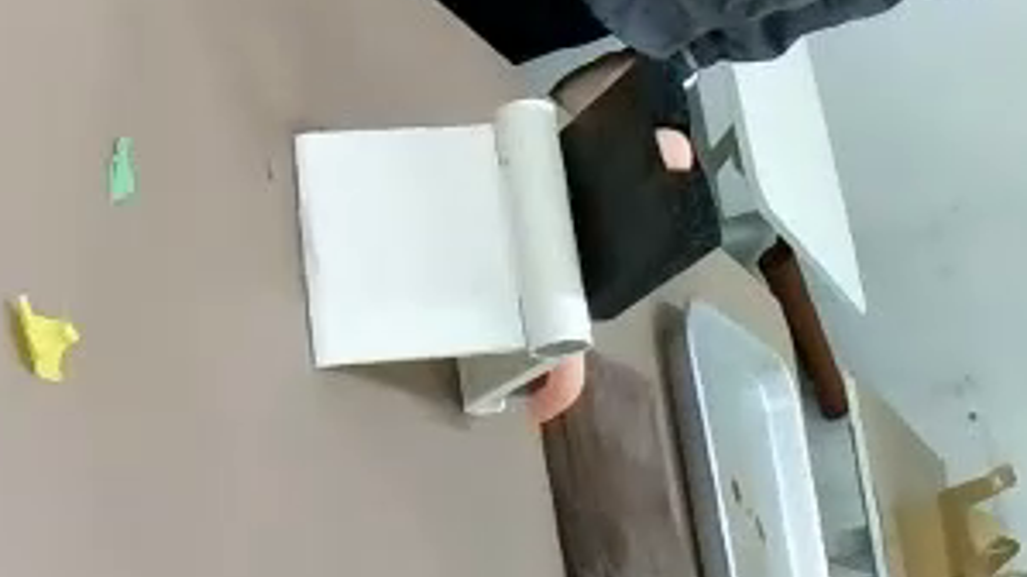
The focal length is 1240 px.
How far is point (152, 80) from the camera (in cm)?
42.3
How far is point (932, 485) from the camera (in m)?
3.03
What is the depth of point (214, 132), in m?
0.45
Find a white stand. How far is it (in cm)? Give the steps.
Position in the image: (437, 224)
Endpoints: (307, 286), (575, 246)
Apparent size = √((575 − 307)² + (286 − 246)²) = 271 px
Physical size ≈ 11.0 cm
Distance = focal length × physical size / apparent size = 1240 × 11.0 / 271 = 50.3 cm
